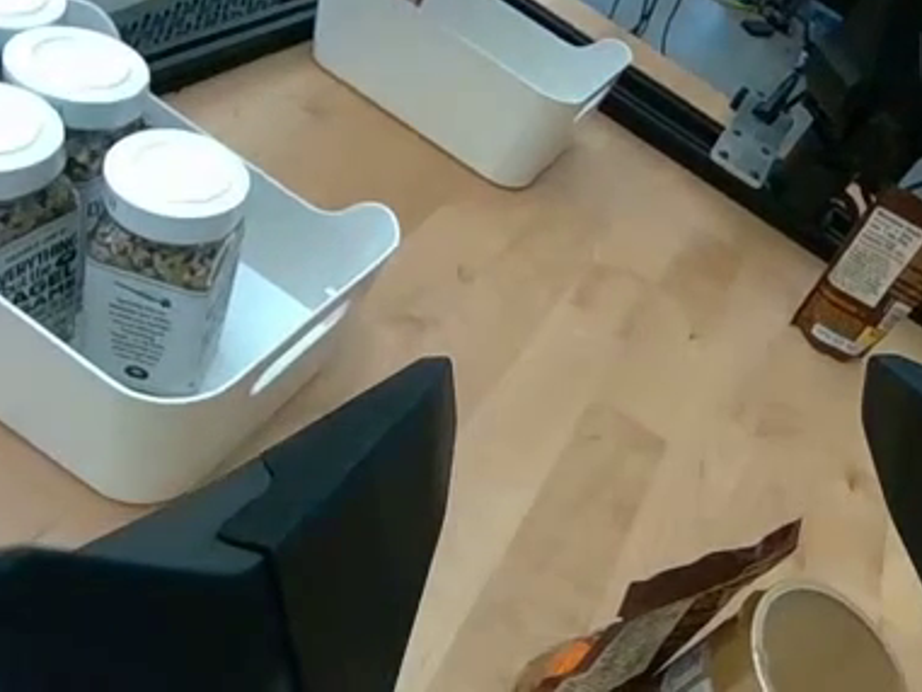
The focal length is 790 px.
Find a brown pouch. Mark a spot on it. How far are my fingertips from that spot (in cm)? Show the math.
Where the fingertips would meet: pixel (652, 401), depth ≈ 11.0 cm
Brown pouch: pixel (908, 245), depth ≈ 49.7 cm
Forward = object depth - fingertip depth = 49.7 - 11.0 = 38.7 cm
Right of the fingertips ≈ 19.9 cm
Down from the fingertips ≈ -3.1 cm
Distance = √(forward² + right² + down²) = √(38.7² + 19.9² + (-3.1)²) = 43.6 cm
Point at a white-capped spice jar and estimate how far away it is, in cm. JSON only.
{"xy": [71, 64], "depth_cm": 27.0}
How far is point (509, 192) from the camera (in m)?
0.527
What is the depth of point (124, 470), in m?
0.268
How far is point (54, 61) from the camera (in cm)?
26.7
